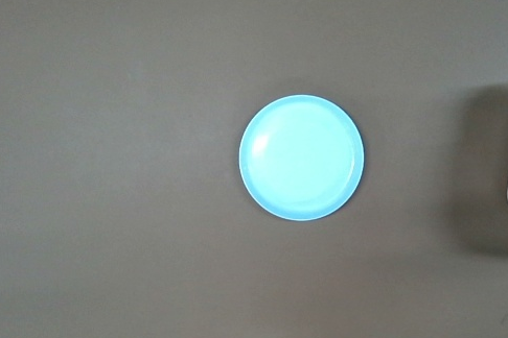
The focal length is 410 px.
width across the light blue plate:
0.18 m
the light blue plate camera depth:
0.61 m
